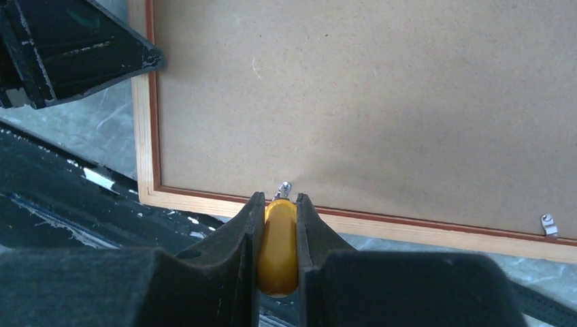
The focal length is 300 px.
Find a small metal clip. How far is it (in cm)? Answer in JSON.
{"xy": [548, 223], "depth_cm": 21.6}
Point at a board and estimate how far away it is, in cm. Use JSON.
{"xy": [395, 105], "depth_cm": 20.7}
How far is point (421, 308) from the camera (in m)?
0.030
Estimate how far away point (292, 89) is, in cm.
21.2
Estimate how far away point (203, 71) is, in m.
0.217
